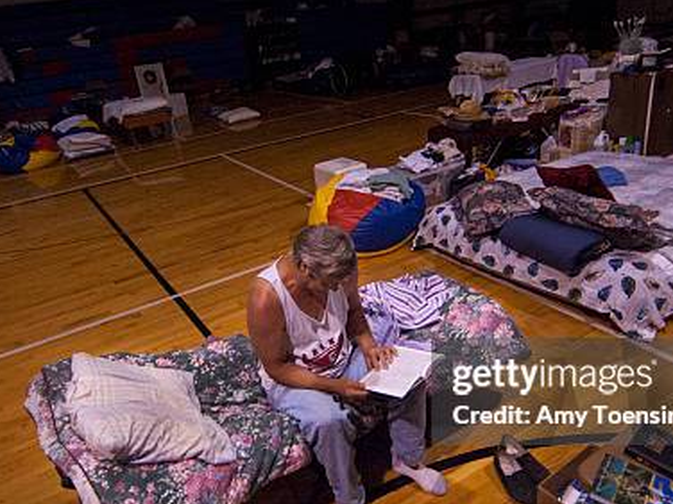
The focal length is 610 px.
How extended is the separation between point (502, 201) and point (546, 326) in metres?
0.96

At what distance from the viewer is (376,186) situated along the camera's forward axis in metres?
5.01

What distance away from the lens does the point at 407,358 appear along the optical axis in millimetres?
2503

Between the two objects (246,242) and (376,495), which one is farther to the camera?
(246,242)

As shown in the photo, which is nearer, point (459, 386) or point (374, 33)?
point (459, 386)

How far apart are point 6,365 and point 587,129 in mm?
5296

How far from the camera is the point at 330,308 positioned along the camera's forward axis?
2.49m

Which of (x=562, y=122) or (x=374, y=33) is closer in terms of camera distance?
(x=562, y=122)

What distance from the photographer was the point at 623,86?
5846 mm

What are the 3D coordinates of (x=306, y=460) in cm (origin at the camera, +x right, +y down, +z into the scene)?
(-12, 83, 240)

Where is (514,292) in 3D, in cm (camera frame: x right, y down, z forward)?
(120, 27, 410)

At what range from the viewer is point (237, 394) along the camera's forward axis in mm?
2750

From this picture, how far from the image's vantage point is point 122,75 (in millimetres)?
11241

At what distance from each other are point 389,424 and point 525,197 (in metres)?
2.26

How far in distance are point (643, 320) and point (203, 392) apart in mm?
2470

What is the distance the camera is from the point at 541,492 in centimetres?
225

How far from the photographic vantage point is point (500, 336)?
2993mm

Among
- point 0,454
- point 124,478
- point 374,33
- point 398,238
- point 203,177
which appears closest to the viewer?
point 124,478

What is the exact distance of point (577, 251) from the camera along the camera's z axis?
358cm

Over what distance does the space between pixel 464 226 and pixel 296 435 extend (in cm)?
244

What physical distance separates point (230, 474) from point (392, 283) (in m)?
1.53

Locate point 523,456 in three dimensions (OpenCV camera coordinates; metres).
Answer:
(0.83, 0.91, 2.68)

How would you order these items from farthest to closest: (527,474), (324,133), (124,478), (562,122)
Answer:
(324,133) → (562,122) → (527,474) → (124,478)
